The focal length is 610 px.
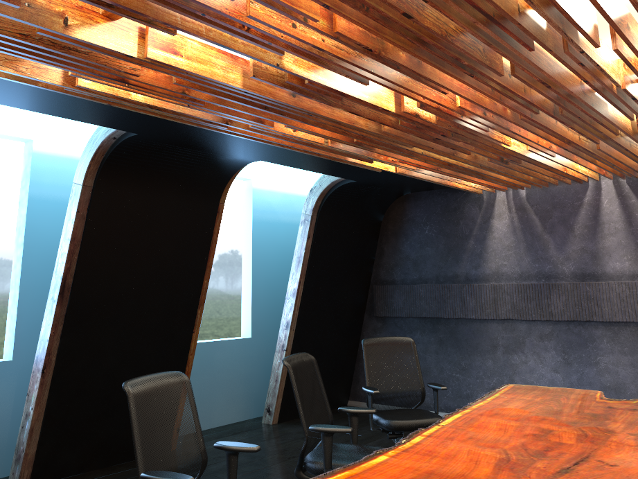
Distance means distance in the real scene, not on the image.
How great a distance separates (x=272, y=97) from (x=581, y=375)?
556cm

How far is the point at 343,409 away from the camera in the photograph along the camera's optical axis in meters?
4.89

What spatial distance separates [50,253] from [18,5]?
14.6ft

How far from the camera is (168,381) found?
3810 mm

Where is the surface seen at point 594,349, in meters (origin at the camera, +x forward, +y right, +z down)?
(7.45, 3.20, 1.26)

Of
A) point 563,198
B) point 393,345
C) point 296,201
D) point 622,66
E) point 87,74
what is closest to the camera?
point 87,74

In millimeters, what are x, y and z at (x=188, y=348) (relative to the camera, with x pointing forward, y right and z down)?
(6902, -1429, 1171)

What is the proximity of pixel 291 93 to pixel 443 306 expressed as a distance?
534cm

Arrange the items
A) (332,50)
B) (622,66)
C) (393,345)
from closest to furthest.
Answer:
(332,50) → (622,66) → (393,345)

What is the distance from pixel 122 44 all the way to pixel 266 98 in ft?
3.44

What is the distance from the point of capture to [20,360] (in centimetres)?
624

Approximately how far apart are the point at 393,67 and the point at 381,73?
0.16 metres

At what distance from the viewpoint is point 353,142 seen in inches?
203

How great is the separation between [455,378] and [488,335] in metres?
0.76

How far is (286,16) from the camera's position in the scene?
284 centimetres

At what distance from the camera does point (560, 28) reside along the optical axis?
9.29 feet

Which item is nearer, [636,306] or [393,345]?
[393,345]

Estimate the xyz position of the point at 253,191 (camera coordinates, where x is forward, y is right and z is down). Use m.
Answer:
(8.93, -0.97, -0.70)

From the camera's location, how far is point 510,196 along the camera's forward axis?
319 inches

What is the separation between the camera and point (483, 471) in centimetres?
322

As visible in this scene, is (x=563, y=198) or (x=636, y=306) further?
(x=563, y=198)

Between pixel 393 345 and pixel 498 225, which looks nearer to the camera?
pixel 393 345

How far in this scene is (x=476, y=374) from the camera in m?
8.34
